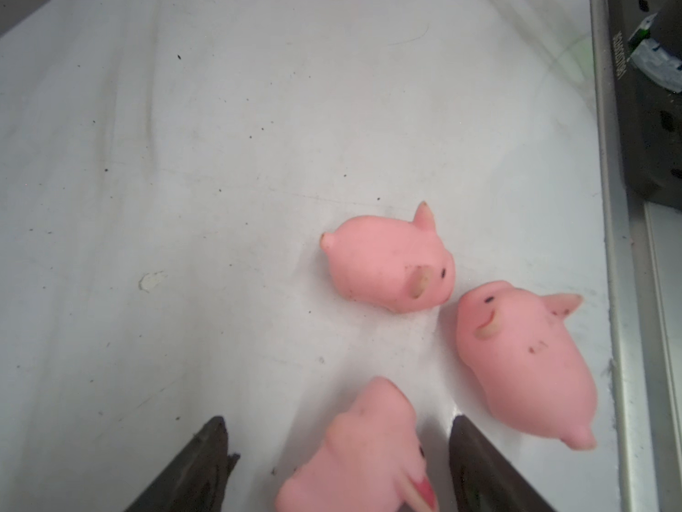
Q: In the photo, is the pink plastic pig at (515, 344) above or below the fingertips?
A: Above.
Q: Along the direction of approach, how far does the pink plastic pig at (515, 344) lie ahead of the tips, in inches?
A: 0.3 in.
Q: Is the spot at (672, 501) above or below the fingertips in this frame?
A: Below.
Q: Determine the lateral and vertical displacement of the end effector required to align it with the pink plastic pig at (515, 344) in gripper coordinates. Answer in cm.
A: 5.3 cm to the right; 2.6 cm up.
